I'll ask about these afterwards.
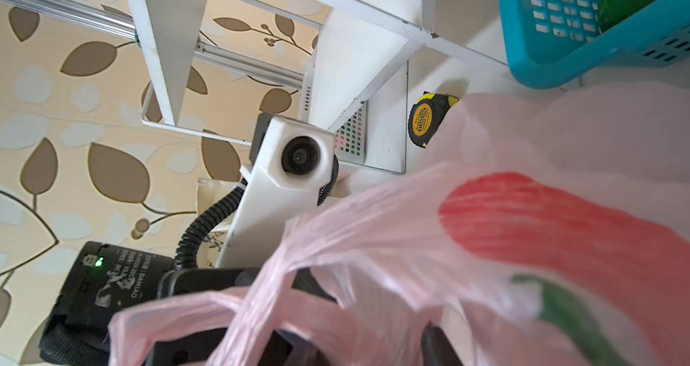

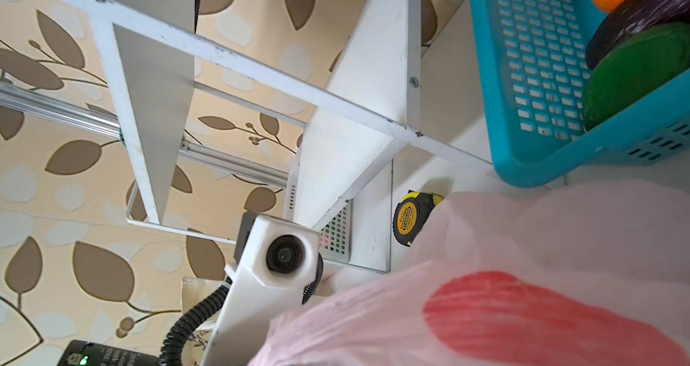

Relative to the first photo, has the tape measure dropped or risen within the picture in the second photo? dropped
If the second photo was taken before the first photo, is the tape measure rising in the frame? yes
